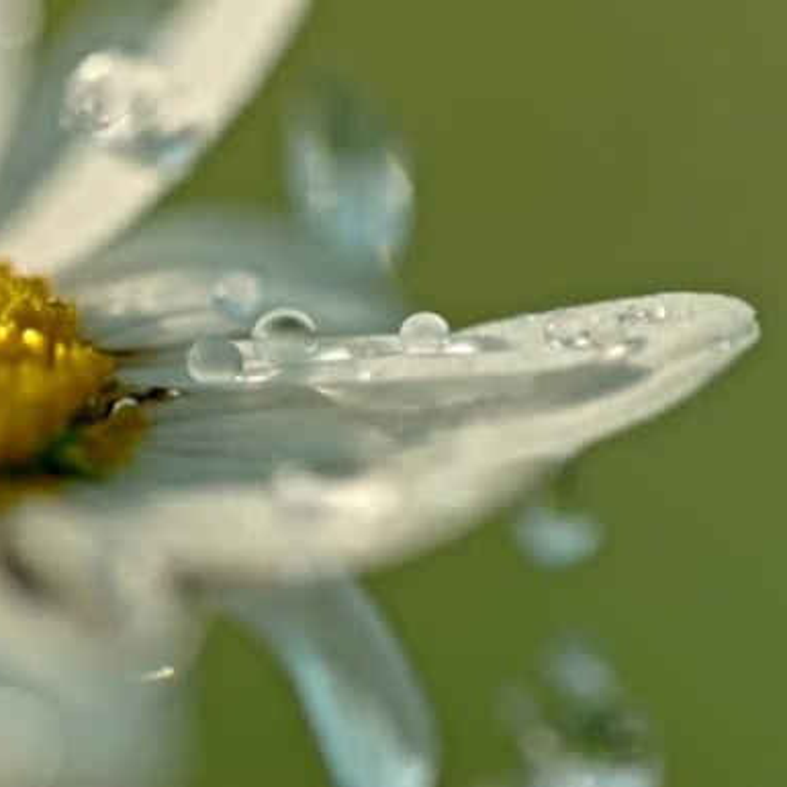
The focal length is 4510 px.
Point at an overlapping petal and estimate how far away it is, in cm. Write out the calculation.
Position in the image: (387, 436)
Edge pixels: (25, 528), (755, 332)
Size in the image = √((755 − 25)² + (528 − 332)²) = 756 px
Actual size ≈ 1.5 cm
Distance from the camera = focal length × actual size ÷ size in the image = 4510 × 1.5 ÷ 756 = 8.9 cm
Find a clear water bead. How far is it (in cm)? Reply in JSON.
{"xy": [350, 176], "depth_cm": 11.2}
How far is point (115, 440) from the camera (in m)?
0.097
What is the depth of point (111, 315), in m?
0.106
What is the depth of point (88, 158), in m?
0.113
